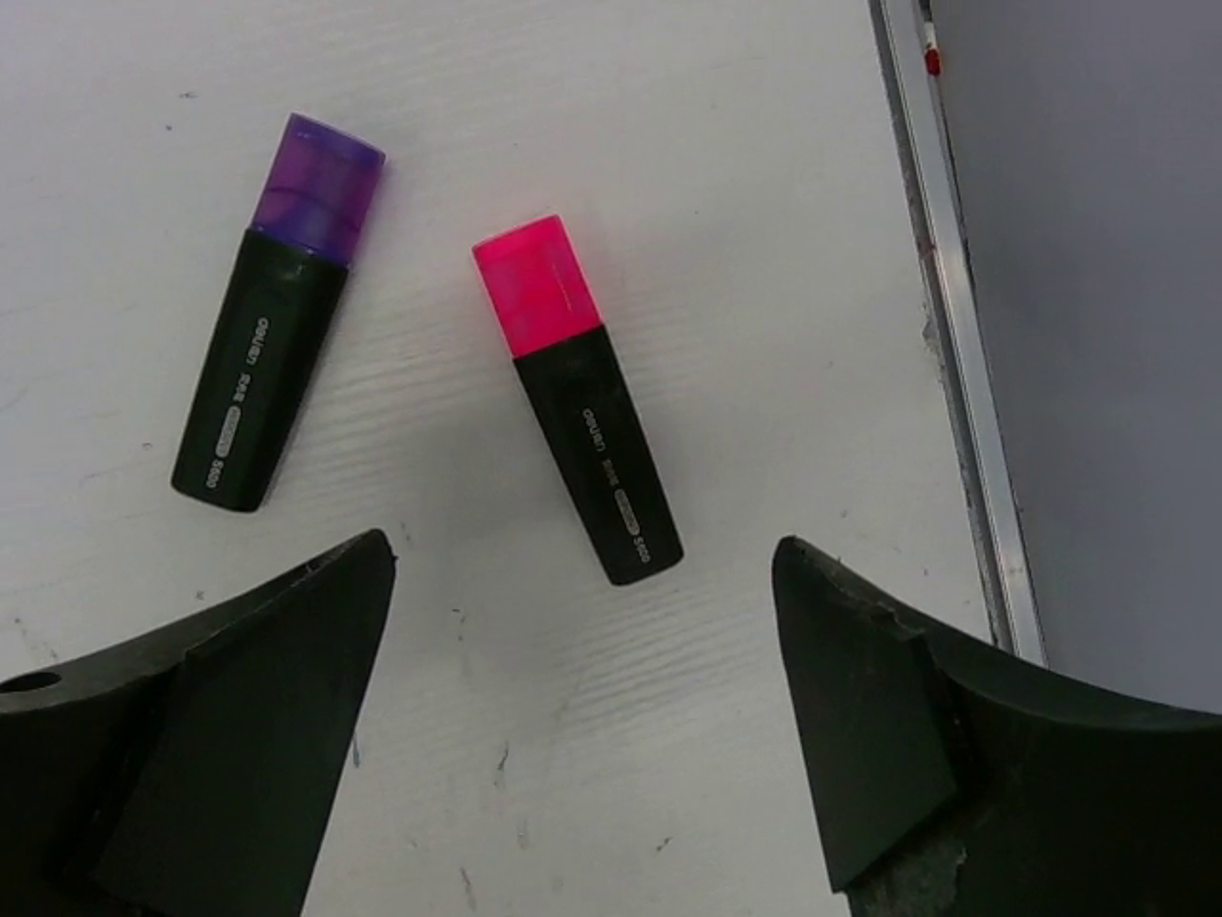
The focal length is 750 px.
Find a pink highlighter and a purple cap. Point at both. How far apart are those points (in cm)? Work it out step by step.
Pink highlighter: pixel (545, 306), depth: about 20.2 cm
Purple cap: pixel (325, 172), depth: about 19.1 cm
Gap in the image plane: about 6.5 cm
Depth gap = 20.2 - 19.1 = 1.1 cm
Total distance = sqrt(gap in the image plane^2 + depth gap^2) = sqrt(6.5^2 + 1.1^2) = 6.6 cm
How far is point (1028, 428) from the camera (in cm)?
24.7
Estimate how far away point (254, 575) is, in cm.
21.6
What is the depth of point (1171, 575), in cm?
21.0
